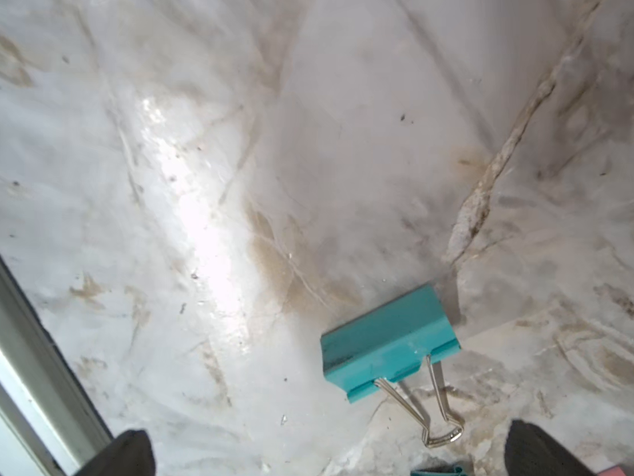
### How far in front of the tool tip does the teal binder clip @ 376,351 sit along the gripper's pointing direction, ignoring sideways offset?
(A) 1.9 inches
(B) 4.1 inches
A

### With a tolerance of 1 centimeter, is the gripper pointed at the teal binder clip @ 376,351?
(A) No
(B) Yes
A

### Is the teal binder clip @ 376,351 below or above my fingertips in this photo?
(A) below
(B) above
B

